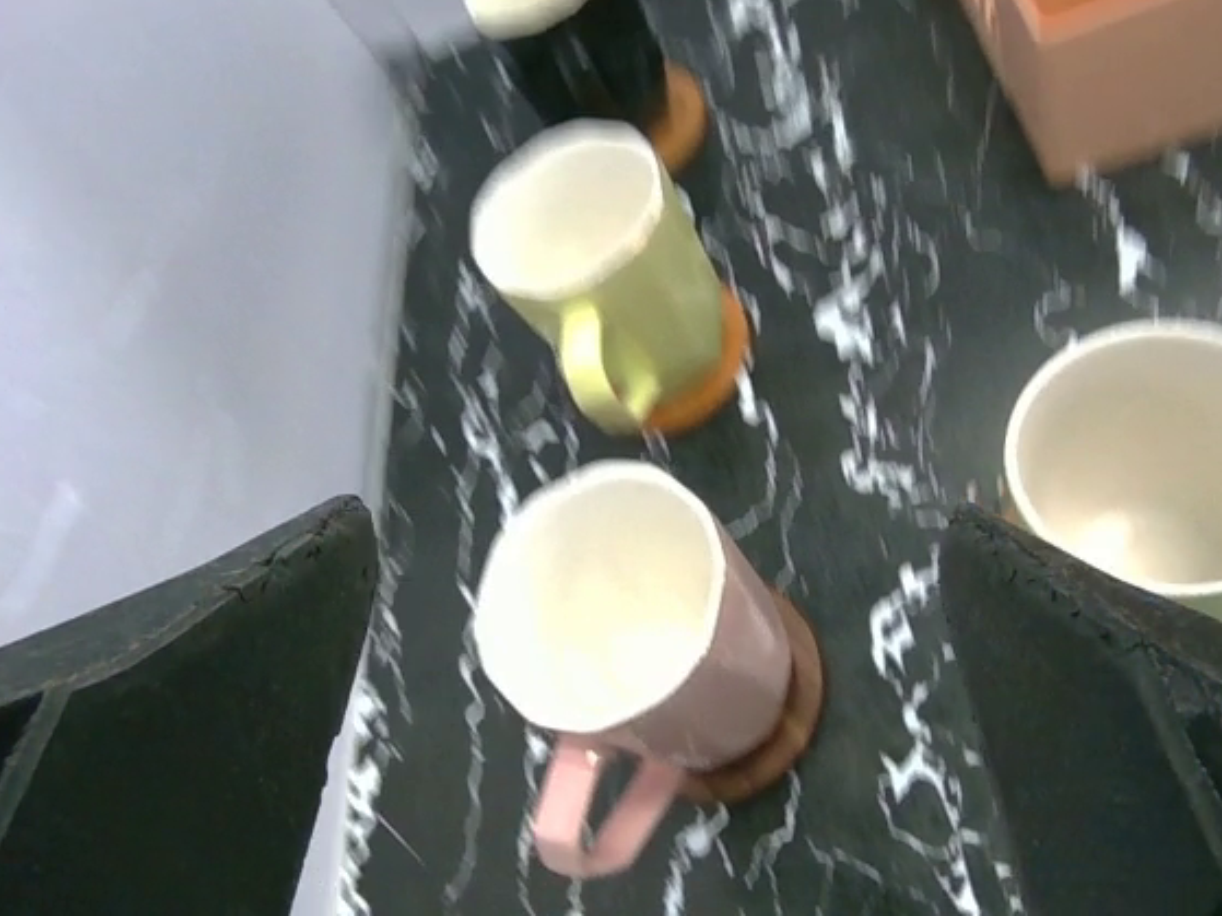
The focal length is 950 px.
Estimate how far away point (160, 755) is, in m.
0.086
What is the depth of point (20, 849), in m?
0.068
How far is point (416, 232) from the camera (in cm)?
60.0
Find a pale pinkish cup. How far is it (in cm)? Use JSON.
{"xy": [630, 641], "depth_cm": 34.3}
